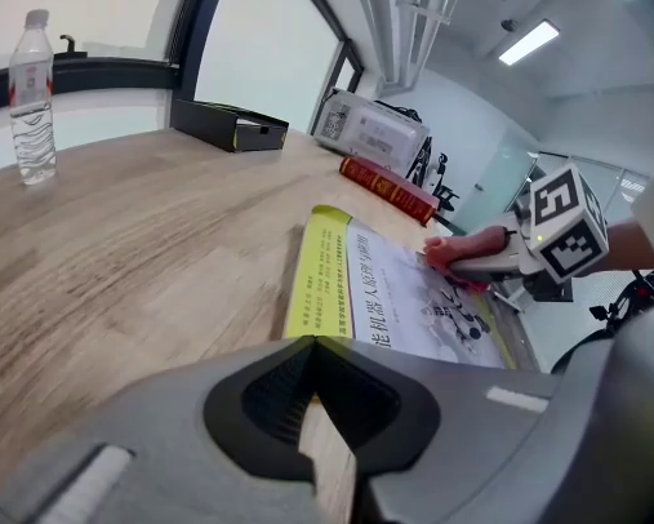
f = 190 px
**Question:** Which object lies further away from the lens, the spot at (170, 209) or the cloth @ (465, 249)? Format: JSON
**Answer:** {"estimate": "cloth @ (465, 249)"}

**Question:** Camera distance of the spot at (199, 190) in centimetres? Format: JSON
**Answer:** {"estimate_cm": 20.9}

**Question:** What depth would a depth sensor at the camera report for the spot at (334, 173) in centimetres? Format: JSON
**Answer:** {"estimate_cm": 49.4}

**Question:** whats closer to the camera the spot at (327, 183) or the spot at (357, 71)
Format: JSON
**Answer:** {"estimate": "spot at (327, 183)"}

